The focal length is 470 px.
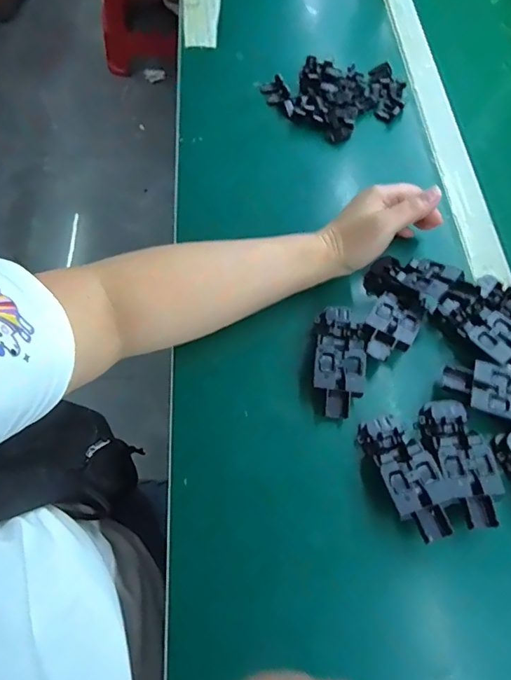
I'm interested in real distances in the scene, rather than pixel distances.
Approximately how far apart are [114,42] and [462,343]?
172.2 cm

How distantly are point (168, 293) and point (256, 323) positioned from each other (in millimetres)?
99

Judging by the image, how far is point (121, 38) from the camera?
1.612m

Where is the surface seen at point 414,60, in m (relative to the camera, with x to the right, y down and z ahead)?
(0.209, -0.367, 0.617)

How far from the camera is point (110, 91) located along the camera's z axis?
5.436ft

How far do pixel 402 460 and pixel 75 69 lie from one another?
74.23 inches

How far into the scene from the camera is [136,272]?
0.353 m

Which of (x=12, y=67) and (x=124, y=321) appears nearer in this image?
(x=124, y=321)

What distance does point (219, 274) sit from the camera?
37.2 centimetres

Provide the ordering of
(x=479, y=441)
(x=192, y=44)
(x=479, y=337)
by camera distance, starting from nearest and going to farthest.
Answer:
(x=479, y=441)
(x=479, y=337)
(x=192, y=44)

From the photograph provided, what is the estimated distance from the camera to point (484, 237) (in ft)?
1.628

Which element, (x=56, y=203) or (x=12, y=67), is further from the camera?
(x=12, y=67)

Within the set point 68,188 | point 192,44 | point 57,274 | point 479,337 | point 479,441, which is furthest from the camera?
point 68,188

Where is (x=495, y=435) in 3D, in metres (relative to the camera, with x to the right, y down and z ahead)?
(0.200, 0.080, 0.395)

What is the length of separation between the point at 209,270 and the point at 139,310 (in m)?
0.063

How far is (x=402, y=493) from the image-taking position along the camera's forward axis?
0.352 metres

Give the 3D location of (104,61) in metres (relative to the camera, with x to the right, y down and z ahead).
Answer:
(-0.563, -1.040, 1.720)

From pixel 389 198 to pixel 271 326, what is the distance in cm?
15.5

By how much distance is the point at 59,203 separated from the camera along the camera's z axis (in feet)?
4.815

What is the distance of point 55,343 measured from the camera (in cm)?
25.8

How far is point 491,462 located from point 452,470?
3.3 cm

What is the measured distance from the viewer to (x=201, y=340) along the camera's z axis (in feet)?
1.368

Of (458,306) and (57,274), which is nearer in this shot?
(57,274)
